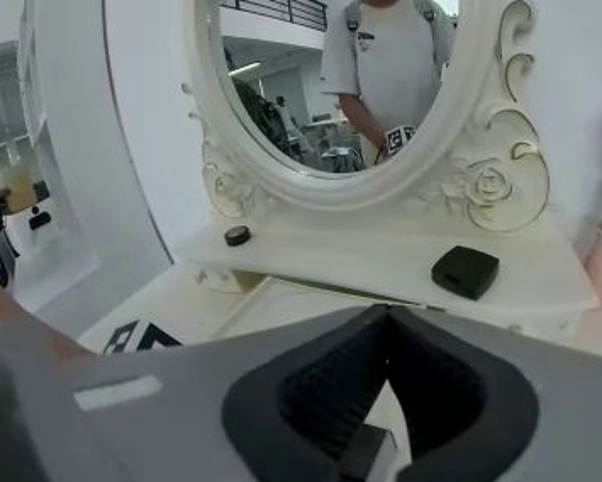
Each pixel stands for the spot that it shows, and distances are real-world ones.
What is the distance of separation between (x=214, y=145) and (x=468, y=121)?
18.60 inches

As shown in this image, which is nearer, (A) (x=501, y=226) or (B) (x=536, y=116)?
(B) (x=536, y=116)

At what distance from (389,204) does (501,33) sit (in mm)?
278

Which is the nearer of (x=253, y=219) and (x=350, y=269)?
(x=350, y=269)

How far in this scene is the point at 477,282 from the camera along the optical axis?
0.236m

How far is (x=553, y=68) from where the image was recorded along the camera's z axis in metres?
0.155

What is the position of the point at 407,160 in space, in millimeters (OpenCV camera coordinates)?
(139, -106, 307)

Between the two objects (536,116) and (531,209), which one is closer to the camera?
(536,116)

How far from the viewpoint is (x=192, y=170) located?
2.114ft

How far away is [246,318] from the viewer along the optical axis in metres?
0.370

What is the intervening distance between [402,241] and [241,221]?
0.363 meters

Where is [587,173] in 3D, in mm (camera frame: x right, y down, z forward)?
(387, -71, 199)

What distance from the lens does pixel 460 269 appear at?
26.2cm

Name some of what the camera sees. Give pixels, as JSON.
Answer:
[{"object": "big oval mirror", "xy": [338, 9]}]

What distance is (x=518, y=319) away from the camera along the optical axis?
8.85 inches

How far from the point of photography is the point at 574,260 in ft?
0.678

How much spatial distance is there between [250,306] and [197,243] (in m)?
0.268

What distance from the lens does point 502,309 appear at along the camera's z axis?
219 millimetres
